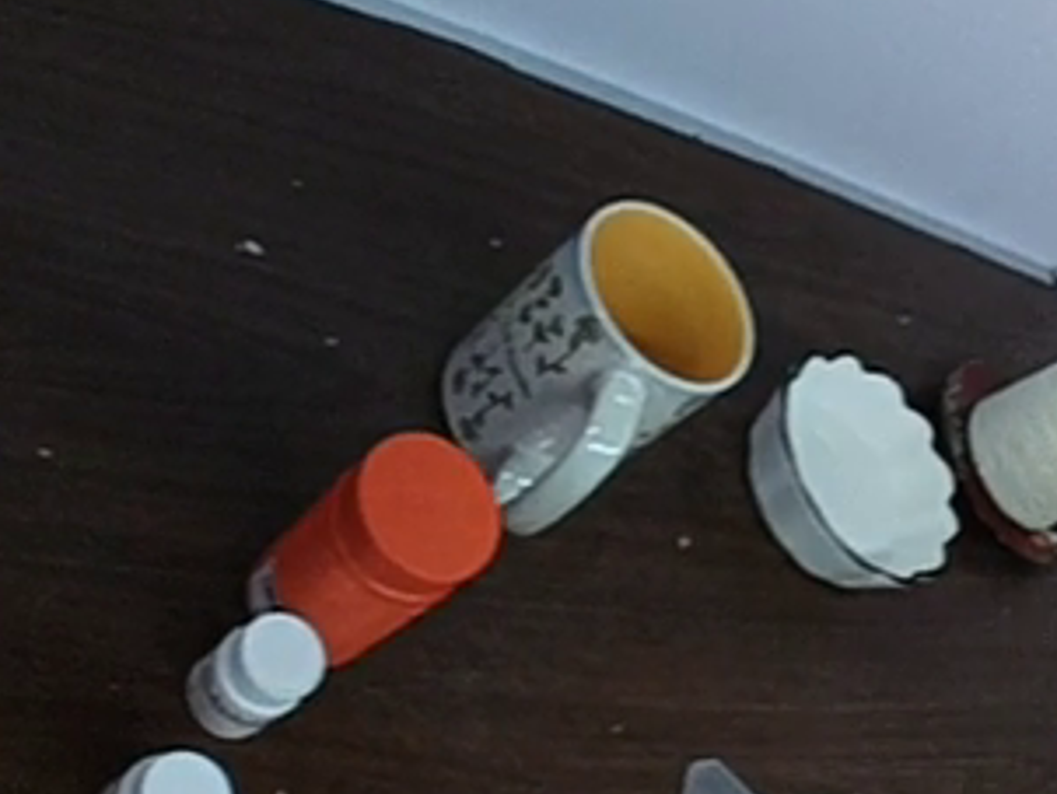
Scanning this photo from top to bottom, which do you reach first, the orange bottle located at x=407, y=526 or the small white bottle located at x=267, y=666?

The orange bottle

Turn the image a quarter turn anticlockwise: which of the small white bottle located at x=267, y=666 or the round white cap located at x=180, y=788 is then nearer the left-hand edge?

The small white bottle

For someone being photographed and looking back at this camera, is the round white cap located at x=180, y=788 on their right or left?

Right

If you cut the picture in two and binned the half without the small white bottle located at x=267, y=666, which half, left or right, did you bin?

Right

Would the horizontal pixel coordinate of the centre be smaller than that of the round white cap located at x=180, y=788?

No

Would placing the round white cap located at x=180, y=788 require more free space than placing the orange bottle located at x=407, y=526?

No

